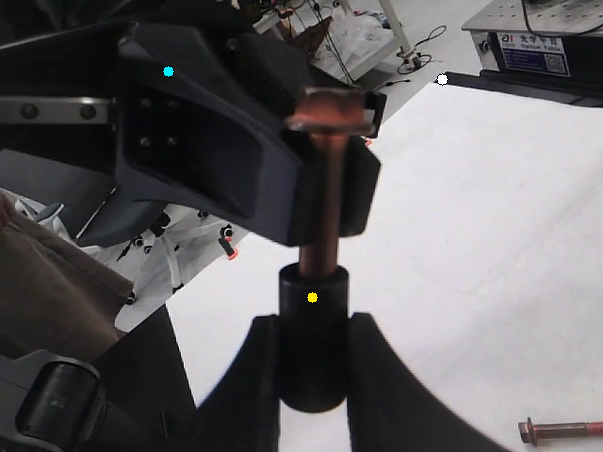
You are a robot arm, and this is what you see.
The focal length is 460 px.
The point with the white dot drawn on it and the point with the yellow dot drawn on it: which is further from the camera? The point with the white dot drawn on it.
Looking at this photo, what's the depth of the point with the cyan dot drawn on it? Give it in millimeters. 115 millimetres.
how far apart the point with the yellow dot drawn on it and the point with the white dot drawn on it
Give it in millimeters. 786 millimetres.
